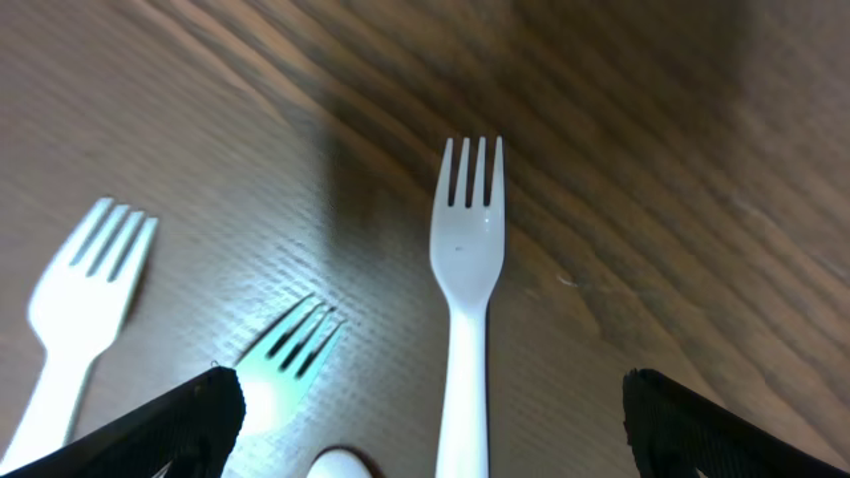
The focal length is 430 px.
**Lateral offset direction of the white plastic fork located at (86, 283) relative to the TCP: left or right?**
left

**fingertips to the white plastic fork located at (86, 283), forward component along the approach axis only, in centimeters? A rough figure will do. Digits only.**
5

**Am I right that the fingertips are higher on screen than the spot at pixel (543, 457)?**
yes

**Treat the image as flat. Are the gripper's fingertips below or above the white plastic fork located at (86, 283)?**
below

